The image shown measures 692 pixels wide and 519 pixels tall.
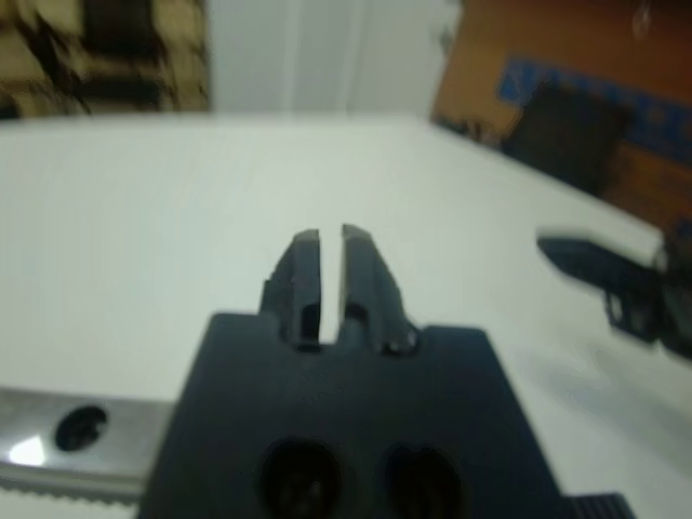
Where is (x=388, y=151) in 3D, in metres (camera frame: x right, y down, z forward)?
(0.116, -0.207, 0.603)

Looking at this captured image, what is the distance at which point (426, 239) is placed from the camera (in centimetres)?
37.1

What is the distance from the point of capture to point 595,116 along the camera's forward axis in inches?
52.16

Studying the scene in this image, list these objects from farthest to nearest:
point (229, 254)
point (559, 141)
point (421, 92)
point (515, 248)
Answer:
point (421, 92), point (559, 141), point (515, 248), point (229, 254)

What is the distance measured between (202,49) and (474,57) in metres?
1.754

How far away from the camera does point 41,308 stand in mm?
209

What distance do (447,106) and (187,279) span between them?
2.463m

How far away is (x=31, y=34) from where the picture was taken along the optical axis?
4.801 ft

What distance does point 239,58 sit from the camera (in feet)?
7.814

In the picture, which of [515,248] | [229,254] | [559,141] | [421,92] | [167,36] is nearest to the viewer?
[229,254]

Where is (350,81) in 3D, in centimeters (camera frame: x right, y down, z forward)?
(21.7, -164.2, 291.5)

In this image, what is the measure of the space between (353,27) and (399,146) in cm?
263.7

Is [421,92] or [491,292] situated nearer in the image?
[491,292]

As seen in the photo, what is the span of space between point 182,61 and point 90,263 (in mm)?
2312

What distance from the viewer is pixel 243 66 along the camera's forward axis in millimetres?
2428

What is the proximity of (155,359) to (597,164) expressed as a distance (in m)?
1.664

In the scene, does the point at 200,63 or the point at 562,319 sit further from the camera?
the point at 200,63

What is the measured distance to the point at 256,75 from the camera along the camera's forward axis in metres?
2.510

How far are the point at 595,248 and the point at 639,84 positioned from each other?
1.934 meters

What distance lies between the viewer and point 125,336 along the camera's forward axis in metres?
0.206

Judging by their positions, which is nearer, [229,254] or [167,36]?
[229,254]

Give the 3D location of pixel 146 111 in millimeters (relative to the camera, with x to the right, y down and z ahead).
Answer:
(-1115, -923, 1965)

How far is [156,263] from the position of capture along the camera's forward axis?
0.262 metres
